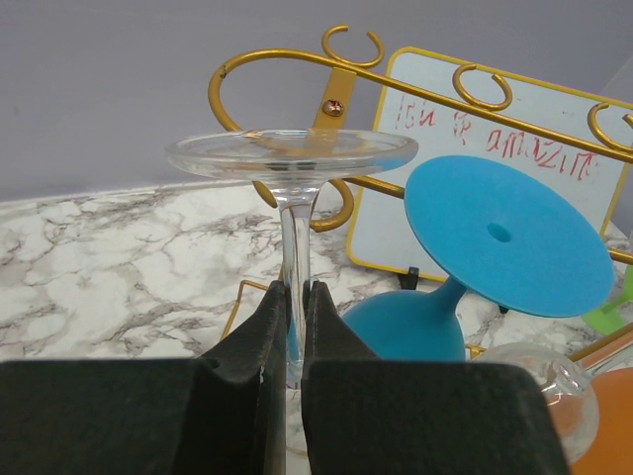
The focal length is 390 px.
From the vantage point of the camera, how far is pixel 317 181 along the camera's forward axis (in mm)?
112

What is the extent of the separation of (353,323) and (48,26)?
41.0cm

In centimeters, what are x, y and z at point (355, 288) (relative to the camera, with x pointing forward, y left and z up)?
(52.4, -4.8, -6.2)

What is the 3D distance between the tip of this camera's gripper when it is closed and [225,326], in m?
0.33

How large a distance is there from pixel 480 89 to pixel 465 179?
0.40m

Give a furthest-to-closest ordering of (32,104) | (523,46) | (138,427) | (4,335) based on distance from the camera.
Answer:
(523,46) > (32,104) > (4,335) > (138,427)

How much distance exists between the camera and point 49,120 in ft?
1.45

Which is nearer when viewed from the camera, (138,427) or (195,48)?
(138,427)

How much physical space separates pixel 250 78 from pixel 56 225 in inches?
12.11

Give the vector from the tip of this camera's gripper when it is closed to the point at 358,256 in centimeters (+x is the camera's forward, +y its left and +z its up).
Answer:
(37.2, -5.9, -0.1)

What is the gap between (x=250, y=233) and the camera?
21.50 inches

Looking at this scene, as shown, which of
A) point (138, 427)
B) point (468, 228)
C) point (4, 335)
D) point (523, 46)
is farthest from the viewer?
point (523, 46)

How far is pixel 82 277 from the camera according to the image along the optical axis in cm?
44.9

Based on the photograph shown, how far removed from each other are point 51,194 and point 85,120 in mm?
129

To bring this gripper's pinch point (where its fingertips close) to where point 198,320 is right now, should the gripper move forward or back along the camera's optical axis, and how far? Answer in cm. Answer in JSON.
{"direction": "forward", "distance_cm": 29.8}

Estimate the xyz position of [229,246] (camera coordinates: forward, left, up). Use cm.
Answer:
(52.3, 12.1, -0.6)

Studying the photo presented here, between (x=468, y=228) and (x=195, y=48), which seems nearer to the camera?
(x=468, y=228)

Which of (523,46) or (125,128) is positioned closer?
(125,128)

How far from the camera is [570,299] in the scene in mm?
120

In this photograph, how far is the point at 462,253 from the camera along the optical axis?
0.410 ft

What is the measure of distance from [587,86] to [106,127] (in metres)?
0.85

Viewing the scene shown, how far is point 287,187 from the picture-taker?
0.11 metres

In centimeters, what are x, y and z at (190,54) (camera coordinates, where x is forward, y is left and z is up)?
(43.6, 14.7, 21.2)

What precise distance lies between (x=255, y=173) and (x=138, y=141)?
464 millimetres

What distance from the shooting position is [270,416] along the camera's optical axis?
2.64 inches

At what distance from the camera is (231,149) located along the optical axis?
0.11 m

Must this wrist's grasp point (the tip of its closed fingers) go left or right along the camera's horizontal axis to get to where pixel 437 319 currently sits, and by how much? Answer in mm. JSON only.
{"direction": "right", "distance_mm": 61}
